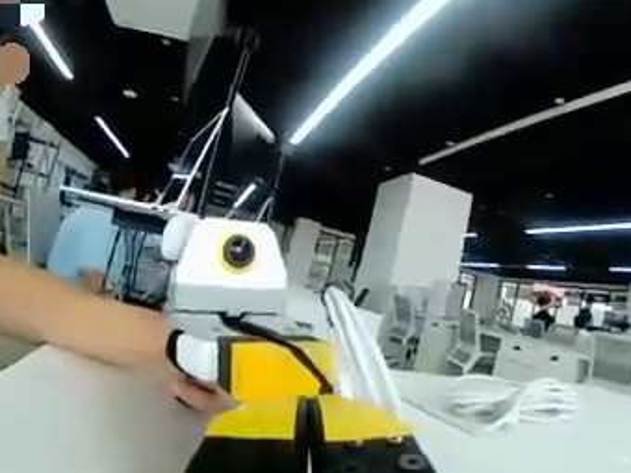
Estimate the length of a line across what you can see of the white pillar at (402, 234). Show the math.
Actual span ≈ 132.2 cm
Edge pixels: (370, 227), (462, 249)
Span in pixels = sqrt((462 - 370)^2 + (249 - 227)^2) = 95 px
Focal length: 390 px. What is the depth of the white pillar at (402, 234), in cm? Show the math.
Distance from the camera = focal length * actual span / span in pixels = 390 * 132.2 / 95 = 542.7 cm
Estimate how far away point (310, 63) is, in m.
3.52
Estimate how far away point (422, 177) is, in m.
5.11
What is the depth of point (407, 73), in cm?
330.1
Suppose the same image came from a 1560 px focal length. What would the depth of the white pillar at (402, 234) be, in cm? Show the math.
Distance from the camera = focal length * actual span / span in pixels = 1560 * 132.2 / 95 = 2170.9 cm
